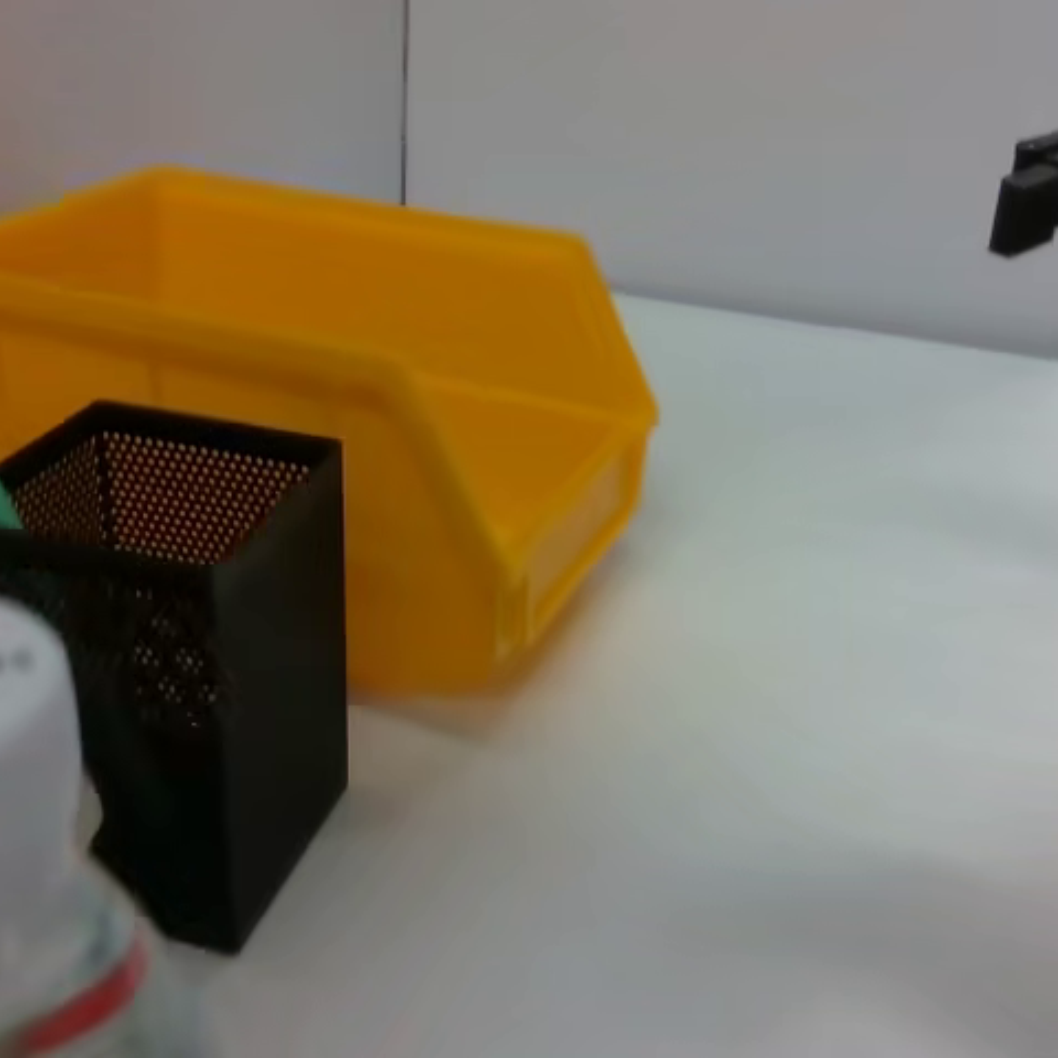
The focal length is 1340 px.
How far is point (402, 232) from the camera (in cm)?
49.4
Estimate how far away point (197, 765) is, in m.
0.30
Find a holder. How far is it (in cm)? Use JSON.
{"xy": [159, 664], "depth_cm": 29.5}
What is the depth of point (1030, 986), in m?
0.34
